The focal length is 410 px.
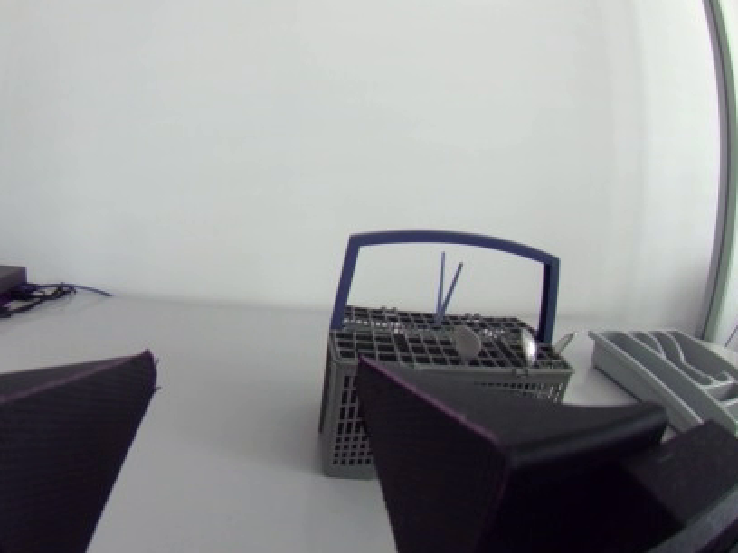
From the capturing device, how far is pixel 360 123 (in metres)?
0.759

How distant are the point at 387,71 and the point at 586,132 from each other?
20.84 inches

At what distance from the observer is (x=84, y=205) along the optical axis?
2.194 feet

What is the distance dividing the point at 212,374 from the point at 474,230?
61.0cm

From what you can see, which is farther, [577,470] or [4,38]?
[4,38]

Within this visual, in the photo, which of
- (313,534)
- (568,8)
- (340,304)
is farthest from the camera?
(568,8)

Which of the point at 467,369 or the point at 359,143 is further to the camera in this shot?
the point at 359,143

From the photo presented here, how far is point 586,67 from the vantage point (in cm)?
84.4

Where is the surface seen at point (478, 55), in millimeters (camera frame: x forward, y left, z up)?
(779, -259, 468)

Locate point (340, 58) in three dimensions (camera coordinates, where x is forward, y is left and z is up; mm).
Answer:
(722, 39, 424)

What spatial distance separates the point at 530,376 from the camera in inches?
12.74

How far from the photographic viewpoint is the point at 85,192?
0.664 metres

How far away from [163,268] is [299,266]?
0.896 feet

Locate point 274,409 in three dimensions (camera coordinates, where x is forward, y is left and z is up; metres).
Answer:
(0.438, 0.103, -0.152)

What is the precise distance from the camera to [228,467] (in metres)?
0.325

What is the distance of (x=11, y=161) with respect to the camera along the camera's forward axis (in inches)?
23.69

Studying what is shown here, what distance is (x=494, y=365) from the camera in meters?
0.331

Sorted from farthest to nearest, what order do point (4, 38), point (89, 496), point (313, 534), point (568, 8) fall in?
point (568, 8) > point (4, 38) > point (313, 534) > point (89, 496)

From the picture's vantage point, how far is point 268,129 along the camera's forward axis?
724 mm

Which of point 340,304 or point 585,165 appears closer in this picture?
point 340,304

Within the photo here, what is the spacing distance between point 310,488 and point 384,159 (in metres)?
0.627

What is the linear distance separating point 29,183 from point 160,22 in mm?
441

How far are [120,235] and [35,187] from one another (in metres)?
0.235
